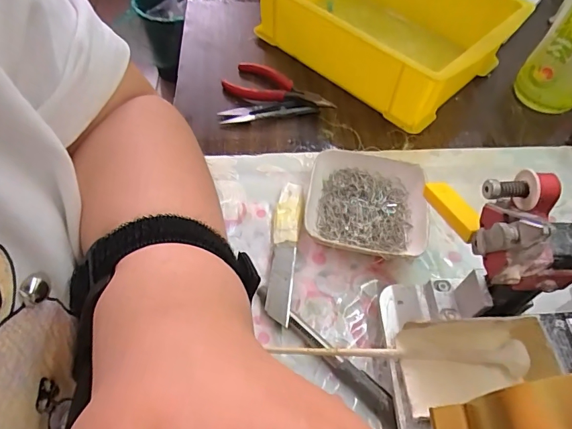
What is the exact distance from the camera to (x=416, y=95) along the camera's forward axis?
391mm

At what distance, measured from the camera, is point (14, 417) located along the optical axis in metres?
0.171

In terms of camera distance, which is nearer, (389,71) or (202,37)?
(389,71)

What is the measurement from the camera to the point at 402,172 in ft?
1.226

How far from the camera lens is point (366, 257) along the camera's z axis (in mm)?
343

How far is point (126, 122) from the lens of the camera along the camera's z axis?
0.793 feet

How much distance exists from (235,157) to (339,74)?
0.150 metres

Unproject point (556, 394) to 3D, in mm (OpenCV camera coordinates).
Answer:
(79, 53, 129)

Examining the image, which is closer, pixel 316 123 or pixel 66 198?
pixel 66 198

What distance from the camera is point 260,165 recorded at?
1.294 feet

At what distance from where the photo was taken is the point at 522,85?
17.90 inches

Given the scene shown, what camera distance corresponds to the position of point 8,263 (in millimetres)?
166

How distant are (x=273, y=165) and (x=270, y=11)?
18.7 cm

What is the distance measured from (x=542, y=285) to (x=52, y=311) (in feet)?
0.800

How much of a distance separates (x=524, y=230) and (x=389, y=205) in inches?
6.70

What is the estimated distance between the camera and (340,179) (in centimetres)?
37.5

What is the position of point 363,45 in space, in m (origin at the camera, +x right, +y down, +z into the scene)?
(0.071, -0.155, 0.394)

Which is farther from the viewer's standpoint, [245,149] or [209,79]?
[209,79]

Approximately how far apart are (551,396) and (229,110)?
14.34 inches

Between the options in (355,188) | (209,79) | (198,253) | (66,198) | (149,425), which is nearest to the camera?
(149,425)

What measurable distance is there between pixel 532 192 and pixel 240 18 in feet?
1.410

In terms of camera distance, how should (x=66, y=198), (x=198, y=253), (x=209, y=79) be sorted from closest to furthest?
1. (x=198, y=253)
2. (x=66, y=198)
3. (x=209, y=79)

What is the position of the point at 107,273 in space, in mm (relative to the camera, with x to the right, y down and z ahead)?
(-69, 23, 162)
